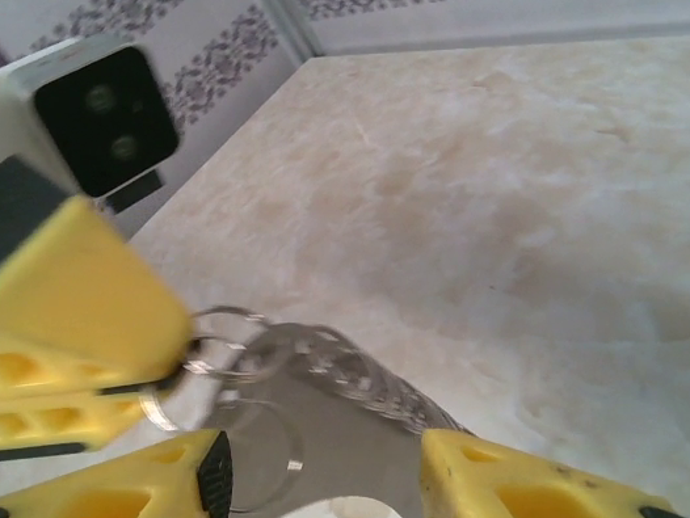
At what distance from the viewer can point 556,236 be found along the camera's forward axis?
34.7cm

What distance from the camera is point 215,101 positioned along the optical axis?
761 mm

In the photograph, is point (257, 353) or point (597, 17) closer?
point (257, 353)

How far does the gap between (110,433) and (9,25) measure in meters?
0.653

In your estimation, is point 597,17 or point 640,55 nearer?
point 640,55

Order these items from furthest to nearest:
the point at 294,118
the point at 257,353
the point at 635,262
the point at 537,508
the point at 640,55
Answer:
the point at 294,118, the point at 640,55, the point at 635,262, the point at 257,353, the point at 537,508

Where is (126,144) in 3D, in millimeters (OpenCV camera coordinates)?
(-73, -38, 170)

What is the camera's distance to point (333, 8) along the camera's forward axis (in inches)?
28.41

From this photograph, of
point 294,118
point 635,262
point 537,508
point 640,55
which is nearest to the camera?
point 537,508

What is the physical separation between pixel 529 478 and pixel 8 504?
0.069 m

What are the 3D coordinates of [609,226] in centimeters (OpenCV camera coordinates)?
(16.7, -2.1, 33.2)

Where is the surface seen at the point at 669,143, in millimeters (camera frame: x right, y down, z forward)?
(216, -77, 351)

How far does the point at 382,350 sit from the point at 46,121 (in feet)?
0.845

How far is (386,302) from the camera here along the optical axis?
1.255 ft

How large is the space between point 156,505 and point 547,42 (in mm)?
548

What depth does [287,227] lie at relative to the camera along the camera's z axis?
0.511 meters

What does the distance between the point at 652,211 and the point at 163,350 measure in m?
0.321

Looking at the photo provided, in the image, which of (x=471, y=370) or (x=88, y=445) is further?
(x=471, y=370)

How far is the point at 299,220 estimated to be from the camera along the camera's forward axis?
50.7cm

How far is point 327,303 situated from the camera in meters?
0.412

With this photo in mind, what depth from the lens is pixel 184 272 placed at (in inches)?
21.70

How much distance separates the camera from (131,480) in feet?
0.231

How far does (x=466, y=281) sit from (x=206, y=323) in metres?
0.245
